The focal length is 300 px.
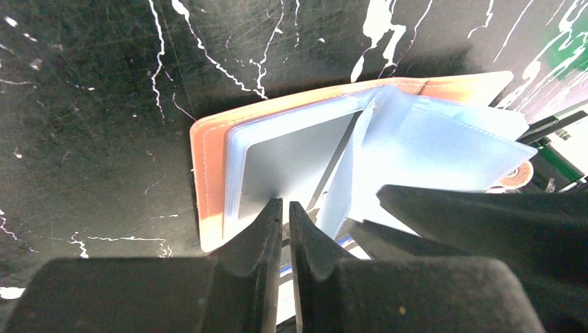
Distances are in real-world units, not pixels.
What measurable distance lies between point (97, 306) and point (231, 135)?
0.252 ft

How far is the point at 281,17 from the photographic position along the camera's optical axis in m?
0.08

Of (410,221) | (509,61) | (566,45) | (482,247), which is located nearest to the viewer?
(482,247)

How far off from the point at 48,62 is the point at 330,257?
7.9 cm

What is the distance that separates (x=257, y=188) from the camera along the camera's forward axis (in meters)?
0.14

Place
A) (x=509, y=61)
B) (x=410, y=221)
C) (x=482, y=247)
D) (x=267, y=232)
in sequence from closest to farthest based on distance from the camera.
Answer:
(x=267, y=232)
(x=482, y=247)
(x=410, y=221)
(x=509, y=61)

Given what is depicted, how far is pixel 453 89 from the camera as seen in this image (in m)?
0.15

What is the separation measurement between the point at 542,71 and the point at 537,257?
16.2 cm

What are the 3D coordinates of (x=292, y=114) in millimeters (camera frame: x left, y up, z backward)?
(-1, 20, -109)

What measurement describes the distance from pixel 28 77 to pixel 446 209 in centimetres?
14.4

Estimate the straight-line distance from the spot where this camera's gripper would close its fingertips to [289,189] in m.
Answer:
0.01

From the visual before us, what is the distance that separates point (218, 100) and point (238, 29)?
0.078 ft

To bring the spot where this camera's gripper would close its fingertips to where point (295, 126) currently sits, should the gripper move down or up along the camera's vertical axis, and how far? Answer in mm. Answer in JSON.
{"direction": "up", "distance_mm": 34}

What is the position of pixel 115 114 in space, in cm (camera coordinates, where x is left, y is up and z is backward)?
(4.8, 1.5, -8.2)

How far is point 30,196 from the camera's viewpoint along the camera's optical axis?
9.1cm

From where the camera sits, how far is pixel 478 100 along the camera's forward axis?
176 millimetres

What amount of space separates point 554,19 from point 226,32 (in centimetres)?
17.6

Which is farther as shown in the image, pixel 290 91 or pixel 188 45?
pixel 290 91

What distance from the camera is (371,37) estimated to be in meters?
0.10

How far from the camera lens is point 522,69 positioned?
0.19m

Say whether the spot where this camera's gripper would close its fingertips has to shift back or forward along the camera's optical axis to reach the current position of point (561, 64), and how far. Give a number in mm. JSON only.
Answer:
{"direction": "forward", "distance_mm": 63}

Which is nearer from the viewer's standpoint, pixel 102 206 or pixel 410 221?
pixel 102 206

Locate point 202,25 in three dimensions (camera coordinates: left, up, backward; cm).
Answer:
(2.1, 3.6, -7.4)

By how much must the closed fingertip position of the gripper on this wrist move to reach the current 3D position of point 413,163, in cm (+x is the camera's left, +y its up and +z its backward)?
(-6.9, 2.1, -0.9)

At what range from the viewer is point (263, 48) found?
0.287 feet

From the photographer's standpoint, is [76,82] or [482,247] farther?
[482,247]

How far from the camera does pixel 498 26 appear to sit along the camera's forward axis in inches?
5.32
